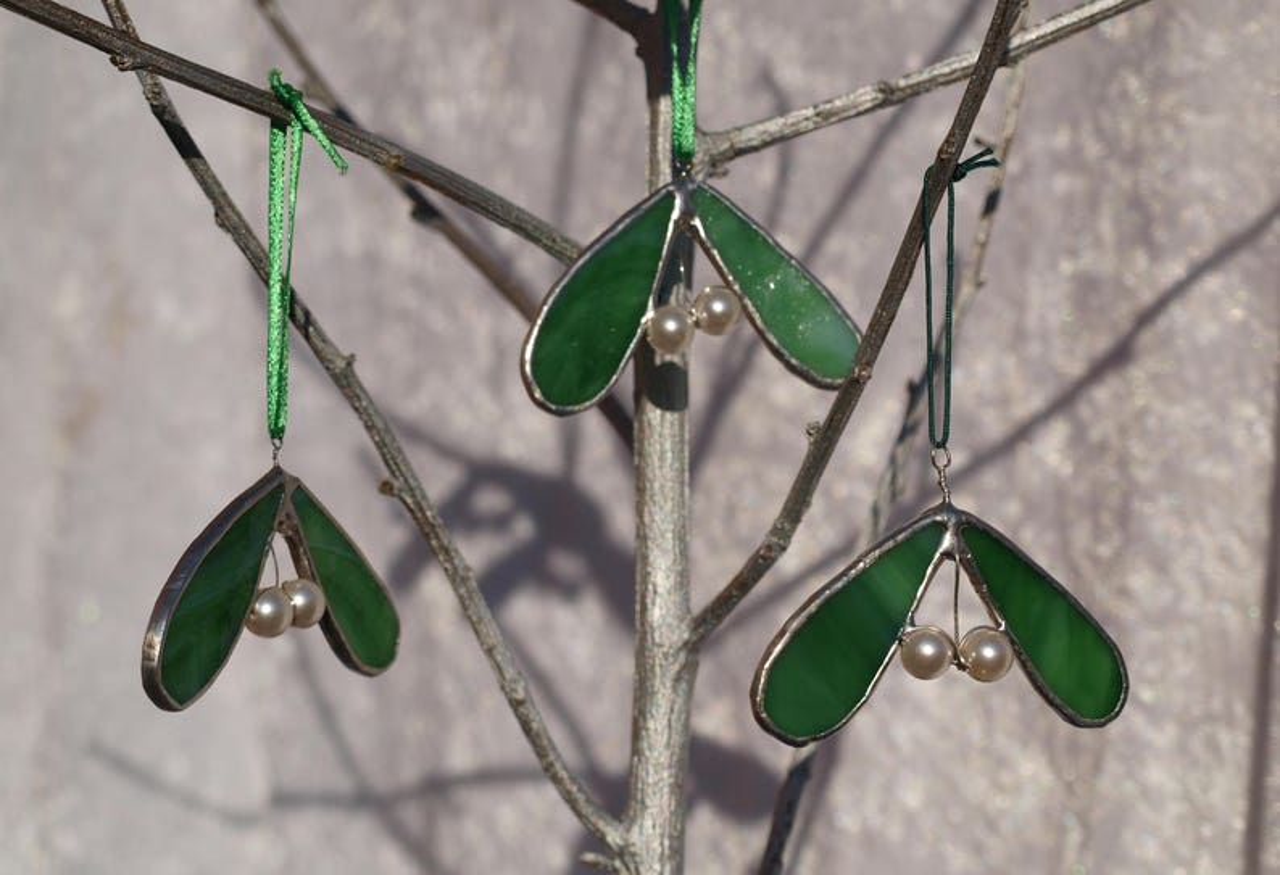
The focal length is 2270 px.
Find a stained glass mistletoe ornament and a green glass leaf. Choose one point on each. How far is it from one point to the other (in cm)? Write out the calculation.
Stained glass mistletoe ornament: pixel (268, 511), depth ≈ 39.6 cm
Green glass leaf: pixel (210, 597), depth ≈ 38.4 cm
Gap in the image plane ≈ 1.6 cm
Depth gap = 39.6 - 38.4 = 1.2 cm
Straight-line distance = sqrt(gap in the image plane^2 + depth gap^2) = sqrt(1.6^2 + 1.2^2) = 2.0 cm
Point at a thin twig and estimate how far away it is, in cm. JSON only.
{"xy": [961, 306], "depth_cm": 47.3}
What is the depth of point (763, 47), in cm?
57.3
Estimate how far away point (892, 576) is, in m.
0.385
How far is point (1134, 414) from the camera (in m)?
0.533
